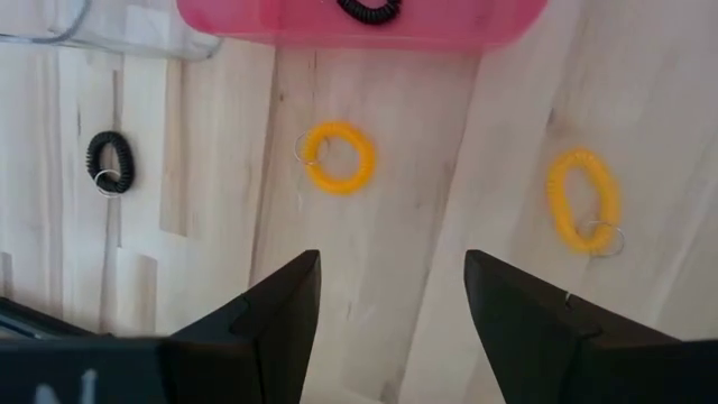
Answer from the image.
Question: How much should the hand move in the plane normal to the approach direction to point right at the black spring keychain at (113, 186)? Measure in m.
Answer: 0.226 left; 0.036 down

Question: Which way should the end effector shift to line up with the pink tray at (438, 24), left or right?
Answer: right

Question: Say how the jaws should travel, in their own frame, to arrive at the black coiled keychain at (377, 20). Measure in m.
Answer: 0.001 left; 0.087 up; 0.157 forward

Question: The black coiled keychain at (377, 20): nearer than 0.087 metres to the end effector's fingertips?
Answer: no

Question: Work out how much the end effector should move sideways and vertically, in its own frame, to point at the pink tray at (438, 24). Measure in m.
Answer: 0.037 right; 0.085 up

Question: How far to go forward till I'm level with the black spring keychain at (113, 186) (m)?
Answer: 0.201

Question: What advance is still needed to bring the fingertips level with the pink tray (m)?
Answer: 0.155

